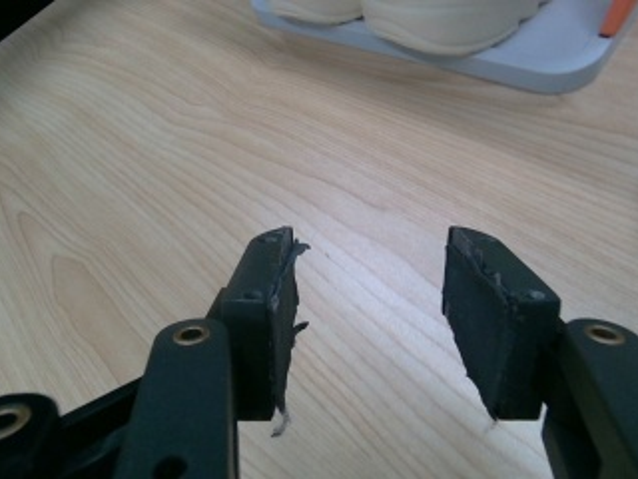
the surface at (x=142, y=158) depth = 0.280 meters.
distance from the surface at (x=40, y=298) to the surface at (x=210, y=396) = 0.232 meters.
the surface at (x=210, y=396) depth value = 0.059 meters.
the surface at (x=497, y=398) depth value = 0.077 meters.
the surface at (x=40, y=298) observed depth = 0.244 meters.
